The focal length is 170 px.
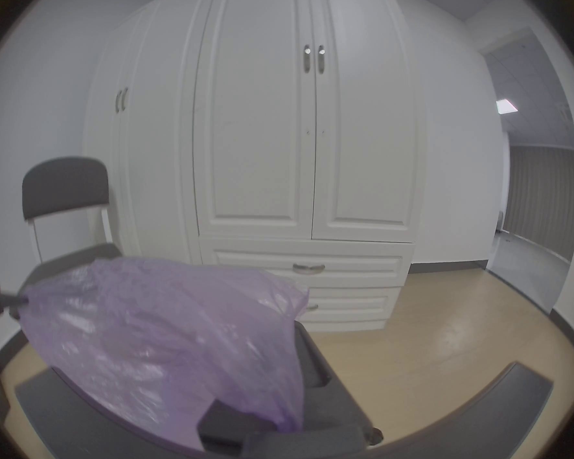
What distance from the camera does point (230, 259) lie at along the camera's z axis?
22.74 inches

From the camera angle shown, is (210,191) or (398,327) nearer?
(210,191)

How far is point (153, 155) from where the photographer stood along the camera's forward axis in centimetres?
48.4

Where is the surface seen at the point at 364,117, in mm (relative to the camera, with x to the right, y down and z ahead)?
(244, -350, 441)

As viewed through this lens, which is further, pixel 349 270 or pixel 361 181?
pixel 349 270

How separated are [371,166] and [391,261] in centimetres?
34.1

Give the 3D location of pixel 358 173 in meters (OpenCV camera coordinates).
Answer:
(0.222, -0.174, 0.490)

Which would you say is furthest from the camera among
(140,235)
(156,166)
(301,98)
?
(140,235)

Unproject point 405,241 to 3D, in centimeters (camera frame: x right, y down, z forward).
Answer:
(43.1, 4.0, 53.7)

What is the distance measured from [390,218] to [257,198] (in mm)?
449

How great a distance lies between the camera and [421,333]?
607 mm

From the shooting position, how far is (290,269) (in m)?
0.577

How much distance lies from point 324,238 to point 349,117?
394 mm

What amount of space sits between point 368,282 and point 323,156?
1.542ft

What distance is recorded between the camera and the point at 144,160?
0.489 metres

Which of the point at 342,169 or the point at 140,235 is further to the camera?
the point at 140,235

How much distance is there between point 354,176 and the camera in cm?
49.3

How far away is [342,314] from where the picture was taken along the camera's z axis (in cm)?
63.2

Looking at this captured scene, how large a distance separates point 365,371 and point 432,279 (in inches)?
43.81

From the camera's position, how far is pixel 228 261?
0.582 metres

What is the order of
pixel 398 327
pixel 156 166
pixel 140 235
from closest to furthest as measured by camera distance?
pixel 156 166 → pixel 140 235 → pixel 398 327

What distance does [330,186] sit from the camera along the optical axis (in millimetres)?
505

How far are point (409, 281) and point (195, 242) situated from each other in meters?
1.450
